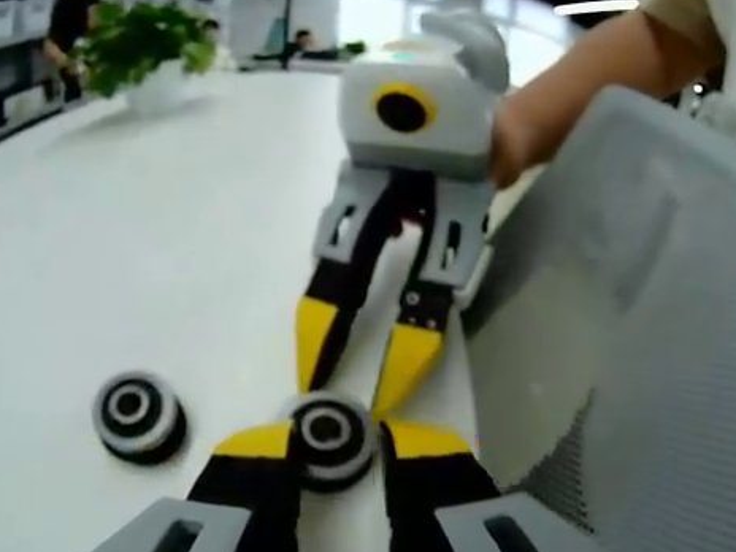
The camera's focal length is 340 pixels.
Give an estimate of the distance between the spot at (367, 57) and the spot at (478, 345). Measure in meters. Format: JSON

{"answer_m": 0.195}

Give an estimate of the distance between the spot at (584, 291) and the spot at (319, 156). Measure in meters. Format: JSON

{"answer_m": 0.362}

Give an estimate of the distance between the spot at (227, 343) and the spot at (253, 194). Measure in meters. Format: JSON

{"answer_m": 0.189}

Let me know the depth of the spot at (367, 57). Measure in meters. Format: JSON

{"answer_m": 0.125}

closer one? the spot at (214, 438) / the spot at (584, 291)
Format: JSON

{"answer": "spot at (214, 438)"}

Which is further into the scene, the spot at (227, 343) or the spot at (253, 194)? Format: JSON

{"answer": "spot at (253, 194)"}

How far back from the lens is the spot at (478, 345), in meters? Format: JSON

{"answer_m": 0.231}

Checking: how far is the spot at (319, 156) from my camera right now, in meters? Format: JSON

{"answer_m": 0.428}

